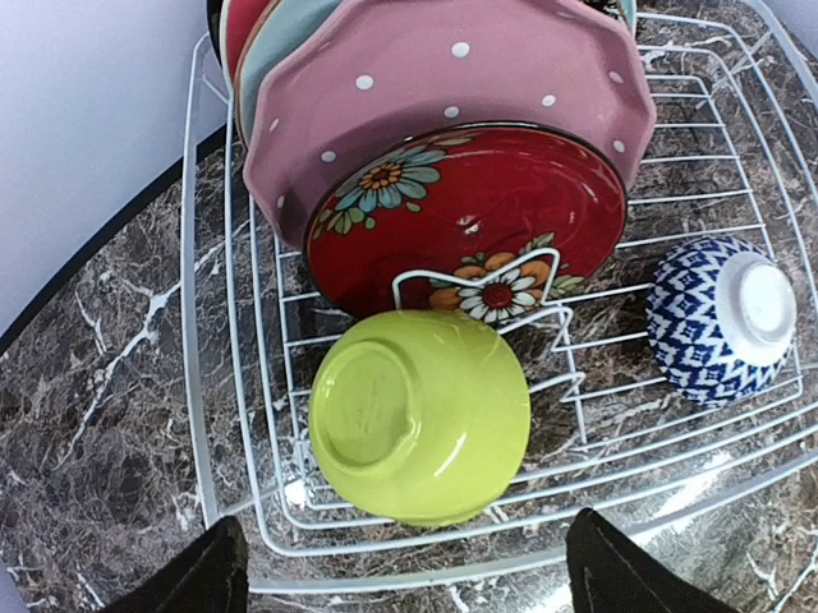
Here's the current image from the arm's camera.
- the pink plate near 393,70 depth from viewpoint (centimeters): 15.7
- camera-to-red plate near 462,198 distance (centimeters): 18.8
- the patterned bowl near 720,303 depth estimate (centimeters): 19.9
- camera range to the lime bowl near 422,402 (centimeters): 16.7
